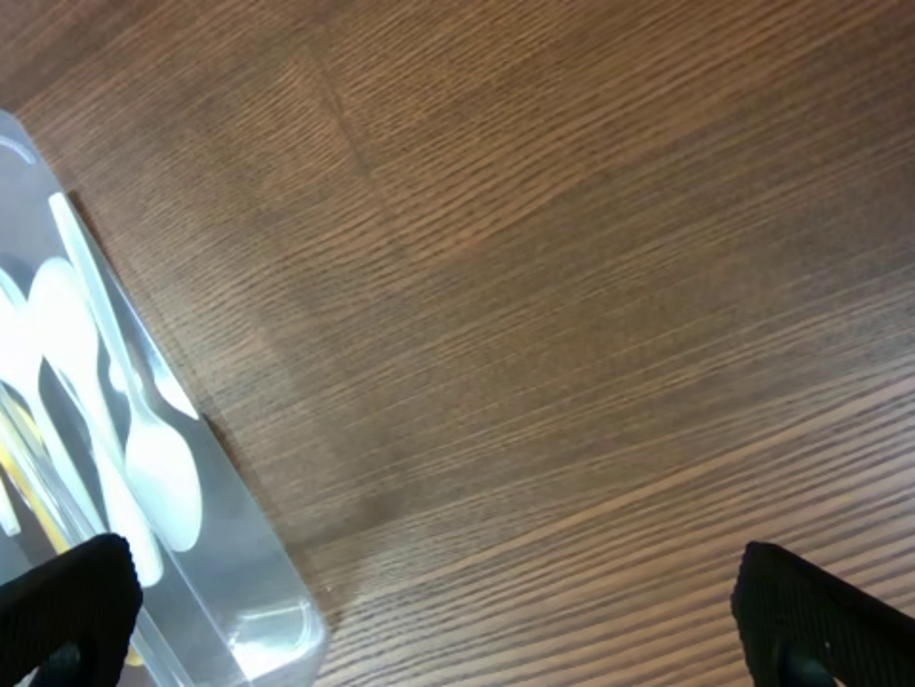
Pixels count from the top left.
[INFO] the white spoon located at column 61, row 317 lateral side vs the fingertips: Left
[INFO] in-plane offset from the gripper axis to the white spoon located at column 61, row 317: Left 17.3 centimetres / down 3.6 centimetres
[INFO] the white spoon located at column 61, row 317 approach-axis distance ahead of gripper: 18.8 centimetres
